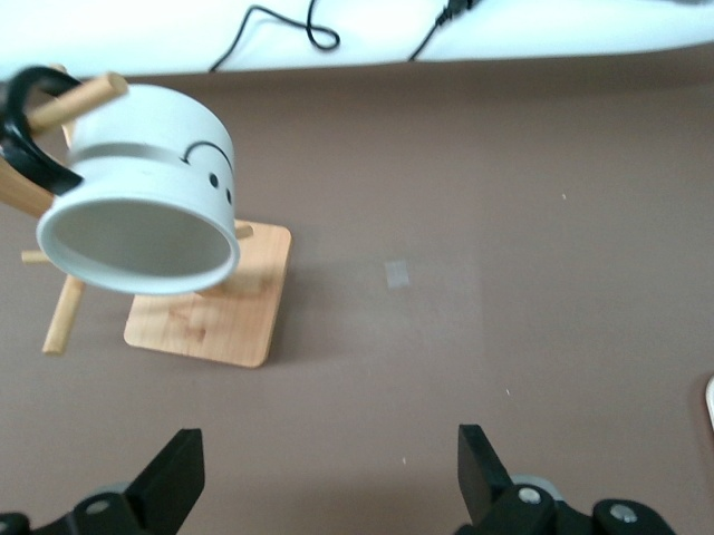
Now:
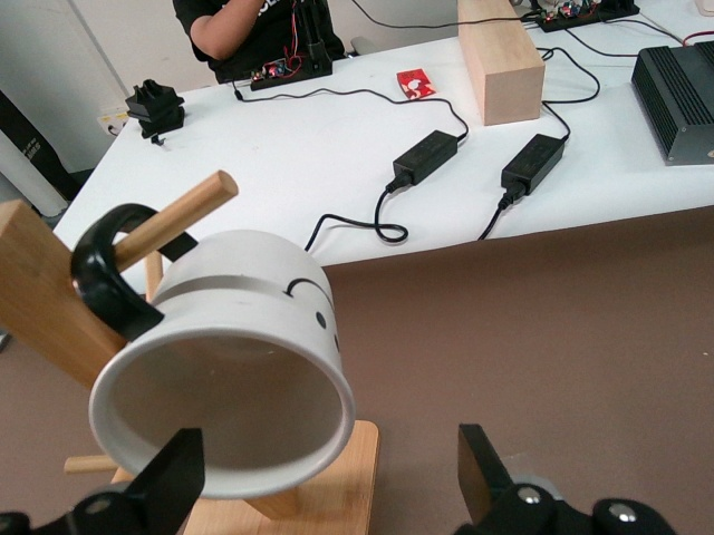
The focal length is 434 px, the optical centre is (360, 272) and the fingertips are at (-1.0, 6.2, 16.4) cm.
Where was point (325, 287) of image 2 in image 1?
[223, 143]
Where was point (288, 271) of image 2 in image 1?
[185, 136]
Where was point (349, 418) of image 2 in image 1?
[235, 251]
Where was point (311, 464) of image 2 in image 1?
[213, 276]
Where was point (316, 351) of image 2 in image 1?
[206, 212]
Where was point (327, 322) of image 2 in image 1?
[220, 181]
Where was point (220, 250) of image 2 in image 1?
[125, 113]
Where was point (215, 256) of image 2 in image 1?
[122, 120]
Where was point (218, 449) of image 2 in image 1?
[146, 262]
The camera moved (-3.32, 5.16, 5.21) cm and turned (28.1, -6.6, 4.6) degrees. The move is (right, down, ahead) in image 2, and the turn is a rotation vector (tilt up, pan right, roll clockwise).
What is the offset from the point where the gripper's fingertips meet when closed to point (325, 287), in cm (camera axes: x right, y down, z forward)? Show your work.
Same point in image 1: (223, 143)
Lens distortion: small
Without the rotation = (223, 143) rotated by (-28.1, 6.6, -4.6) degrees = (278, 370)
Shift in y = 370 − 287 = 83 px
Pixels from centre = 370 − 272 = 98 px
Depth = (focal length × move down − pixels from centre × move ahead) ÷ shift = (434 × 5.16 − 98 × 5.21) ÷ 83 = (2239.44 − 510.58) ÷ 83 = 1728.86 ÷ 83 = 20.8 cm
Right of the camera = (x − centre x) × depth ÷ focal length = (325 − 360) × 20.8 ÷ 434 = -1.7 cm
Down from the camera = (y − centre y) × depth ÷ focal length = (287 − 272) × 20.8 ÷ 434 = 0.7 cm
Offset = (right, down, depth) − fingertips = (-1.7, 0.7, 20.8) − (-1.0, 6.2, 16.4) = (-0.7, -5.5, 4.4) cm
Is that point where the fingertips would close? no
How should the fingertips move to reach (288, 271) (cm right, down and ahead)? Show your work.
Same point in image 1: (185, 136)
Lens distortion: small
Without the rotation = (185, 136) rotated by (-28.1, 6.6, -4.6) degrees = (243, 367)
Shift in y = 367 − 271 = 96 px
Pixels from centre = 367 − 272 = 95 px
Depth = (focal length × move down − pixels from centre × move ahead) ÷ shift = (434 × 5.16 − 95 × 5.21) ÷ 96 = (2239.44 − 494.95) ÷ 96 = 1744.49 ÷ 96 = 18.2 cm
Right of the camera = (x − centre x) × depth ÷ focal length = (288 − 360) × 18.2 ÷ 434 = -3.0 cm
Down from the camera = (y − centre y) × depth ÷ focal length = (271 − 272) × 18.2 ÷ 434 = 0.0 cm
Offset = (right, down, depth) − fingertips = (-3.0, 0.0, 18.2) − (-1.0, 6.2, 16.4) = (-2.0, -6.2, 1.8) cm
Is that point where the fingertips would close? no
